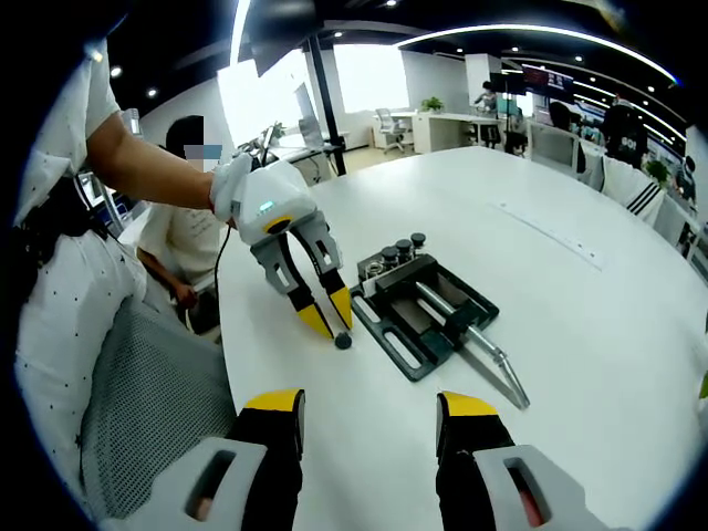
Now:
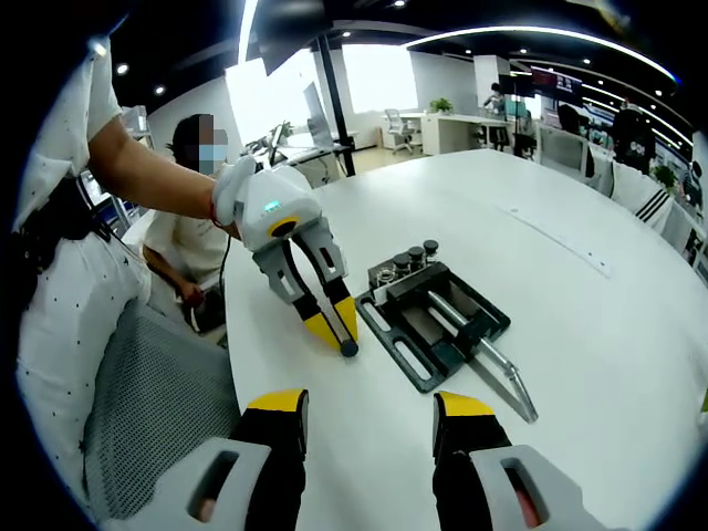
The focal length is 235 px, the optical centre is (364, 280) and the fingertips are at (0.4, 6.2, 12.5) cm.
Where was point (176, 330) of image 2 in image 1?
[171, 327]
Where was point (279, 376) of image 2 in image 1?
[273, 370]
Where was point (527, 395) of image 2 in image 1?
[517, 382]
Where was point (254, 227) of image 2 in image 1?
[250, 226]
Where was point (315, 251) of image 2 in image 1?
[312, 244]
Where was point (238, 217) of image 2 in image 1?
[235, 214]
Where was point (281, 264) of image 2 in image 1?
[277, 258]
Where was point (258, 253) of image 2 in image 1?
[255, 247]
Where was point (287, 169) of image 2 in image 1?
[282, 166]
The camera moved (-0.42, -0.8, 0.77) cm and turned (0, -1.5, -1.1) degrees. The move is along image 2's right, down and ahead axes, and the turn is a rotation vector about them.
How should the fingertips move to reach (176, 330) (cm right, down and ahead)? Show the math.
Match in image 1: (171, 327)
Lens distortion: too large to triangulate
Estimated depth ≈ 22.1 cm
Right of the camera ≈ -23.7 cm
Down from the camera ≈ 6.3 cm
Offset = (right, down, depth) - fingertips = (-23.7, 6.3, 22.1) - (0.4, 6.2, 12.5) = (-24.1, 0.1, 9.6) cm
Between the fingers? no
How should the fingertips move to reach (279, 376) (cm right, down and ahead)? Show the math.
Match in image 1: (273, 370)
Lens distortion: too large to triangulate
Estimated depth ≈ 24.3 cm
Right of the camera ≈ -9.9 cm
Down from the camera ≈ 11.2 cm
Offset = (right, down, depth) - fingertips = (-9.9, 11.2, 24.3) - (0.4, 6.2, 12.5) = (-10.3, 5.0, 11.8) cm
Between the fingers? no
